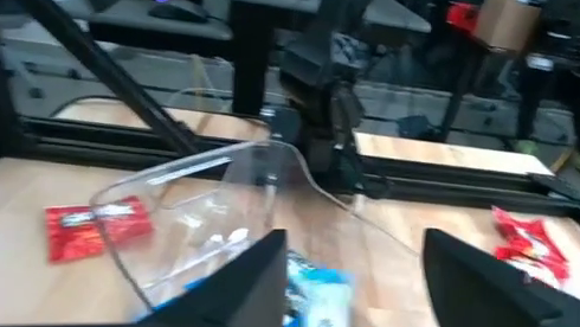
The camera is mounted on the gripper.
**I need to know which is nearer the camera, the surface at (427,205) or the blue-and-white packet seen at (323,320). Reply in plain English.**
Of the surface at (427,205) and the blue-and-white packet seen at (323,320), the shallower in depth is the blue-and-white packet seen at (323,320).

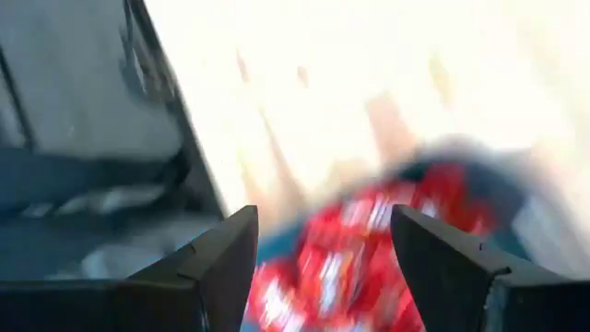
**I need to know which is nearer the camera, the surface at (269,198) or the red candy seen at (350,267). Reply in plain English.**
Of the surface at (269,198) and the red candy seen at (350,267), the shallower in depth is the red candy seen at (350,267).

